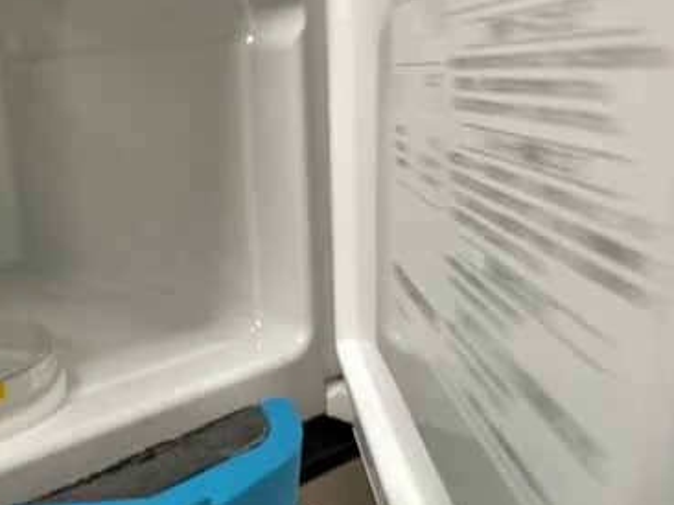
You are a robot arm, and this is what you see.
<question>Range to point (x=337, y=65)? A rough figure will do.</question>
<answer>Maybe 31 centimetres.</answer>
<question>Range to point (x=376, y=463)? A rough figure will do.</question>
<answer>Maybe 23 centimetres.</answer>
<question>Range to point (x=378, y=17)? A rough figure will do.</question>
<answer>Maybe 28 centimetres.</answer>
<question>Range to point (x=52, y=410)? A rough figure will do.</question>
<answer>Maybe 28 centimetres.</answer>
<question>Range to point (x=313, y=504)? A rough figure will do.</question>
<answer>Maybe 34 centimetres.</answer>
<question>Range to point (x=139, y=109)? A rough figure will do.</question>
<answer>Maybe 40 centimetres.</answer>
